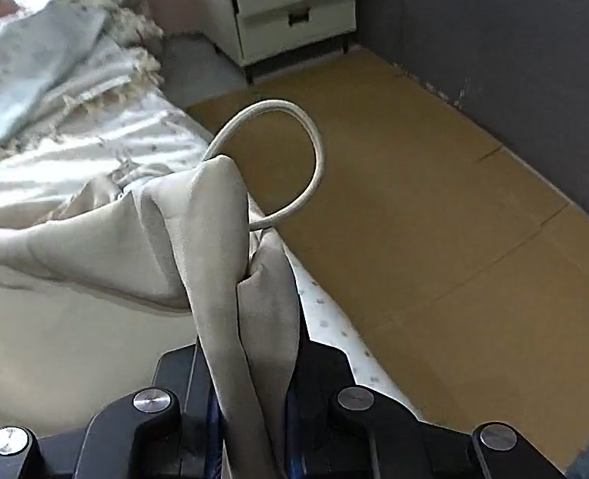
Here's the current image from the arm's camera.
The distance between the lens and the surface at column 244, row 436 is 79 millimeters.
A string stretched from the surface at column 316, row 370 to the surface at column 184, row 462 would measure 31 millimeters.
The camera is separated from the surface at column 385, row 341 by 809 millimeters.
